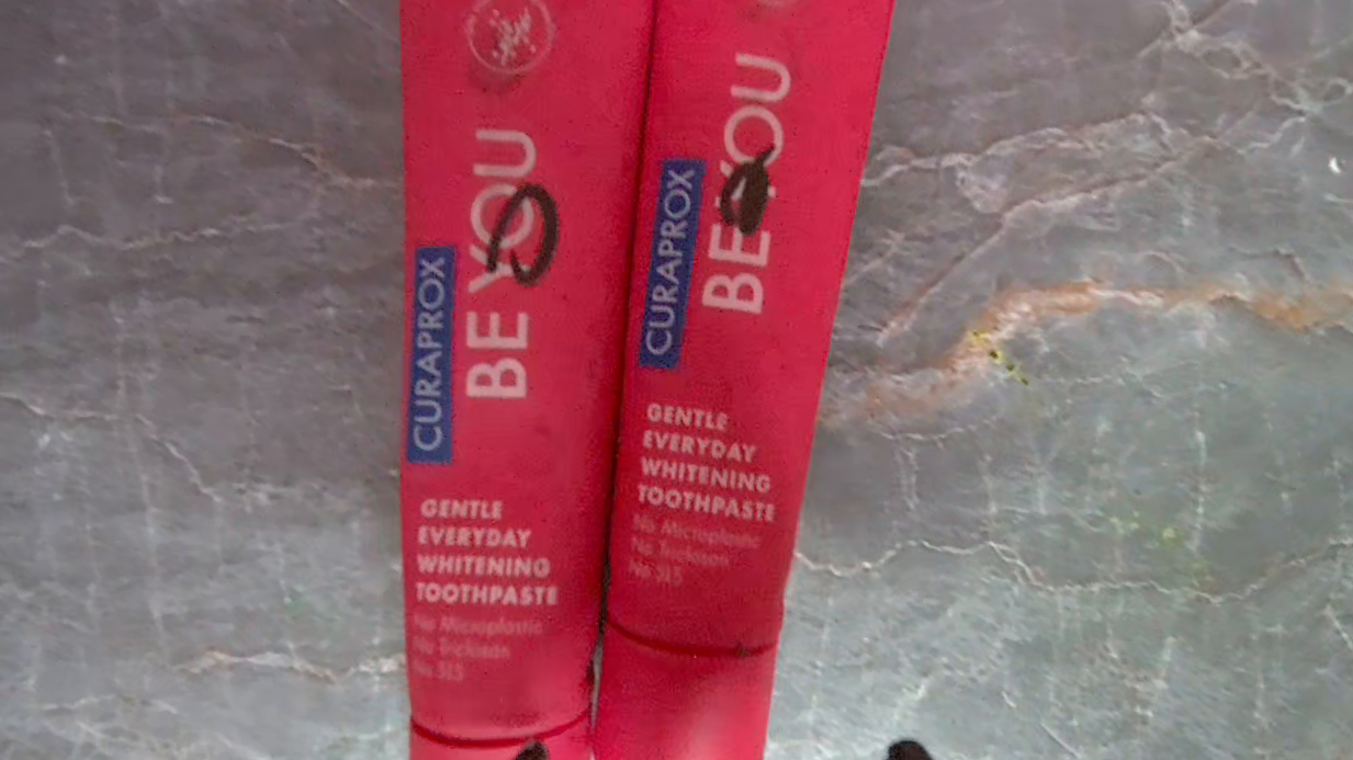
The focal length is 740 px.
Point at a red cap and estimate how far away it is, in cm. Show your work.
Location: (686, 704)
Opposite edges: (598, 708), (766, 729)
Apparent size = √((766 − 598)² + (729 − 708)²) = 169 px
True size ≈ 2.6 cm
Depth = focal length × true size ÷ apparent size = 740 × 2.6 ÷ 169 = 11.4 cm
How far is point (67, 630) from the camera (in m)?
0.13
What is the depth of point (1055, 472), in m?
0.14
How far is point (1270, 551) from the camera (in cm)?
14.4
